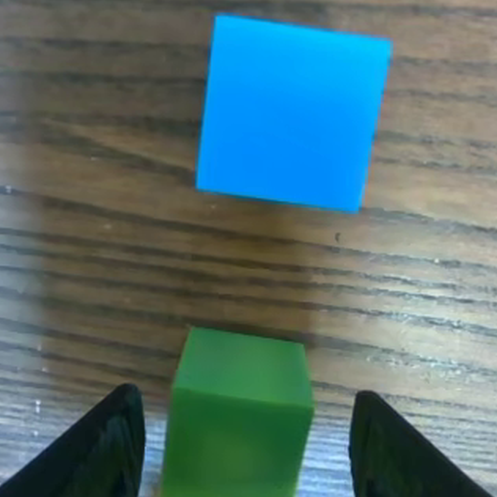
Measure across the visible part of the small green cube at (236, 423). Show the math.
True span ~ 2.5 cm
Edges: (168, 414), (308, 433)
Span in pixels = sqrt((308 - 168)**2 + (433 - 414)**2) = 141 px
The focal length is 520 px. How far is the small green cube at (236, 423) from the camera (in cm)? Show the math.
Depth = focal length * true span / span in pixels = 520 * 2.5 / 141 = 9.2 cm
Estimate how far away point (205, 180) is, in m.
0.08
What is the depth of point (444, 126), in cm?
10.4
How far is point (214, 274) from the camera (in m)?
0.11
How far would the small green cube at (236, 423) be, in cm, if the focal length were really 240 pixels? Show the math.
Depth = focal length * true span / span in pixels = 240 * 2.5 / 141 = 4.3 cm
